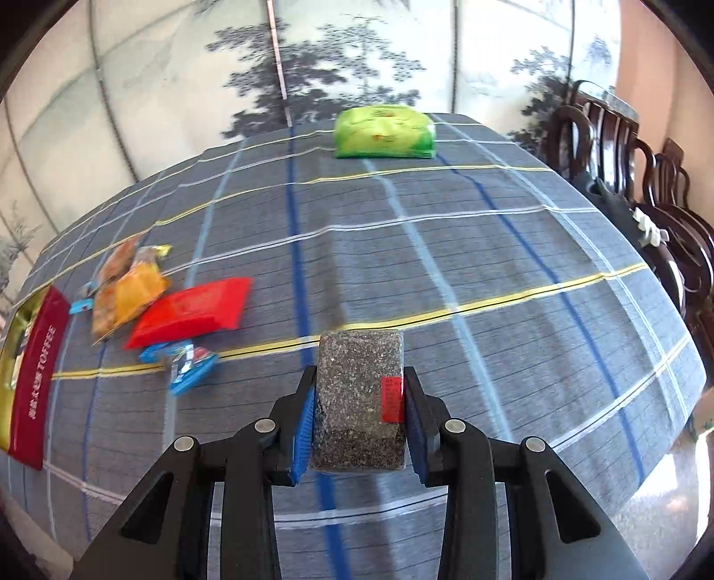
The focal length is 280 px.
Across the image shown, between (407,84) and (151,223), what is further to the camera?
(407,84)

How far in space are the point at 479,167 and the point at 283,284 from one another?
30.7 cm

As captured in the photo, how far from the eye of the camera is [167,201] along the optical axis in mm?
342

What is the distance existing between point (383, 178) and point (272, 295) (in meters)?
0.198

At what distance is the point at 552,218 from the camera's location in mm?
246

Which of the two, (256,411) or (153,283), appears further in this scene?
(153,283)

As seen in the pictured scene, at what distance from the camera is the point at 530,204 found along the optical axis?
0.864ft

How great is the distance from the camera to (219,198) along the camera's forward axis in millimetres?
314

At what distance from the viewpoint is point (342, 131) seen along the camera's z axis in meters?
0.315

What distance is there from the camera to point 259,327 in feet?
0.611

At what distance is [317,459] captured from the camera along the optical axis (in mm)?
87

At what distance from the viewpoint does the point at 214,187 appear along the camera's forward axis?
341 millimetres

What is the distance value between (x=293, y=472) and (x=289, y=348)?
0.380ft

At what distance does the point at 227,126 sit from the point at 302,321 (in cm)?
66.9

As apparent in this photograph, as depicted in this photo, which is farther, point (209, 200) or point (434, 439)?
point (209, 200)

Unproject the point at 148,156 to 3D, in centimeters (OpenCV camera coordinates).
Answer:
(-59.8, -41.9, 53.0)

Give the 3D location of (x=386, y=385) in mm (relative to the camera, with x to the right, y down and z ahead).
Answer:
(11, 31, 101)

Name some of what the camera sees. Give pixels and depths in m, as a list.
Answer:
- red packet [192,312]: 0.170 m
- blue wrapper [188,363]: 0.151 m
- dark speckled snack bar [359,392]: 0.100 m
- green packet [386,131]: 0.312 m
